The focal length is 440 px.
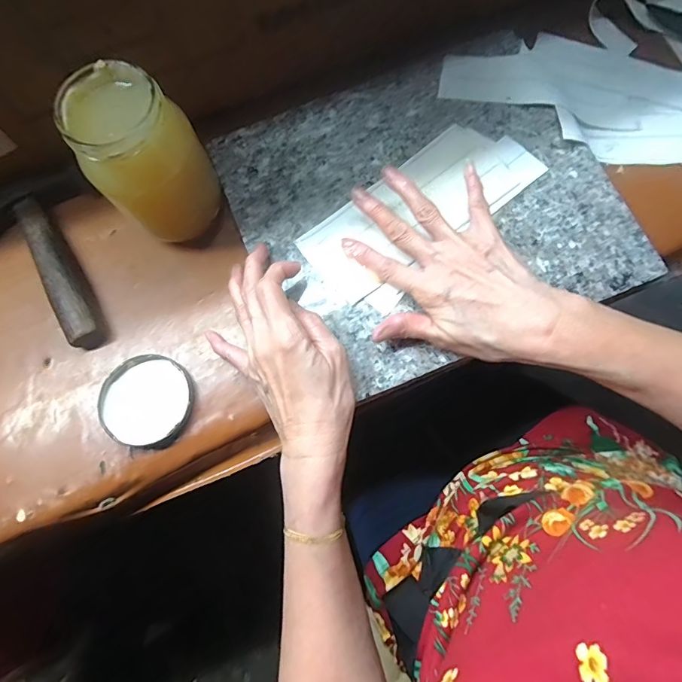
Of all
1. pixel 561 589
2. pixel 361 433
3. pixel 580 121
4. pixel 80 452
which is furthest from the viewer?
pixel 361 433

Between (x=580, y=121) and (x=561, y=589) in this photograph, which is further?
(x=580, y=121)

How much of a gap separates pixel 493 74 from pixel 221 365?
1.144 ft

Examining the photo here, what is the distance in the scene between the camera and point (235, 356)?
0.341 meters

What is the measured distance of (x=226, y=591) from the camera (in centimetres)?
96.5

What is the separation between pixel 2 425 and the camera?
349 mm

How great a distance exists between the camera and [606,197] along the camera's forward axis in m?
0.360

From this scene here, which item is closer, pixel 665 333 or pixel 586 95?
pixel 665 333

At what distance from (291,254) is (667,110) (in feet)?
1.176

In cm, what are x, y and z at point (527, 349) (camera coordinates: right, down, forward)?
(12.2, 0.6, 28.8)

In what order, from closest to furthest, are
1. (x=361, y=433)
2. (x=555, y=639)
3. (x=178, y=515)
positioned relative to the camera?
(x=555, y=639) → (x=361, y=433) → (x=178, y=515)

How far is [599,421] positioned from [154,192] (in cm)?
46.7

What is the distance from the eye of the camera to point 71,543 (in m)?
0.802

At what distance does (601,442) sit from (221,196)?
0.432 m

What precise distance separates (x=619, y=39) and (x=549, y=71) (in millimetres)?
85

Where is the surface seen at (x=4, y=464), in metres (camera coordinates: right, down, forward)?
(-0.266, 0.097, 0.346)

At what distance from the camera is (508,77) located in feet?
1.273

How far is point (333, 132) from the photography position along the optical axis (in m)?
0.387

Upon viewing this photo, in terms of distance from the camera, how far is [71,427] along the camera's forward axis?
1.146 ft

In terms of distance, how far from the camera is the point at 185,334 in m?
0.370

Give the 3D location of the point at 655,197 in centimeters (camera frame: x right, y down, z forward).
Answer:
(27.3, -12.5, 38.2)

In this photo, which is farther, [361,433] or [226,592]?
[226,592]
